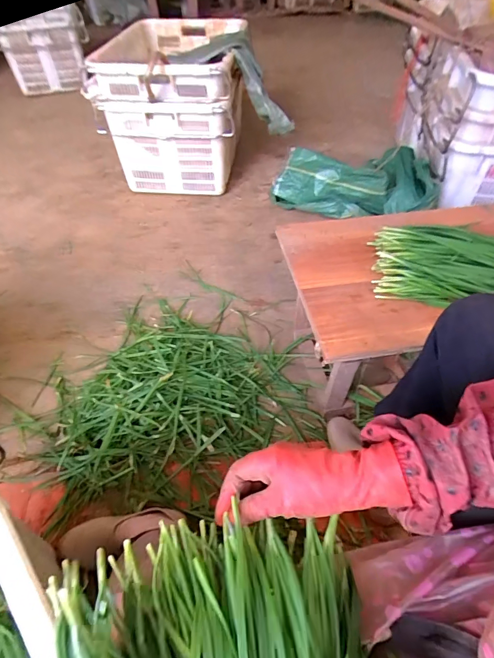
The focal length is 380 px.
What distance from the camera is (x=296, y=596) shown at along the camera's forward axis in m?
0.304

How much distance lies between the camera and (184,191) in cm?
146.6

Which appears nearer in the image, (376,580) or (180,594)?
(180,594)

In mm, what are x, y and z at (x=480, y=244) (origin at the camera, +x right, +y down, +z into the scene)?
(440, -161, 721)

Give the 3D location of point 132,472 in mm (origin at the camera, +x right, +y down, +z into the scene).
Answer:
(-224, 281, 746)

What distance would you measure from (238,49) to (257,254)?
0.624 metres

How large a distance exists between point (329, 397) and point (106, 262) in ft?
2.702

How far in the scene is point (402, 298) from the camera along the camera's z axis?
27.41 inches

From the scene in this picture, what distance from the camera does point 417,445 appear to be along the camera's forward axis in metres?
0.327

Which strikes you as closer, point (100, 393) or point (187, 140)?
point (100, 393)

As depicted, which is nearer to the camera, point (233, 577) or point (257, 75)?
point (233, 577)

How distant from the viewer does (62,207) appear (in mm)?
1425

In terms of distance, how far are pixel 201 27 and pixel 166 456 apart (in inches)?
64.71

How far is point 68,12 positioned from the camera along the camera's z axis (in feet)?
6.081

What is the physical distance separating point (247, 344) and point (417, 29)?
4.087 feet

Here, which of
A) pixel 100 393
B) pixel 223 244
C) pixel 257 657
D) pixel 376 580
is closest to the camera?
pixel 257 657

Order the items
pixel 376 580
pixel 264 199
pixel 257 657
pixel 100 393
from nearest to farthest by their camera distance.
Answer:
pixel 257 657 < pixel 376 580 < pixel 100 393 < pixel 264 199

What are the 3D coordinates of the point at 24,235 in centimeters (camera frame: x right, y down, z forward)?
(-76.7, -32.2, 131.6)

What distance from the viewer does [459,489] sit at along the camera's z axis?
0.310 m

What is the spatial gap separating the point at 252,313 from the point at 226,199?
0.570 m

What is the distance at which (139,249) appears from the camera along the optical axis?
1239 millimetres

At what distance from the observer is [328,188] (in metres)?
1.259

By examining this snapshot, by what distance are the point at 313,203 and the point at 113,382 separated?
0.859m
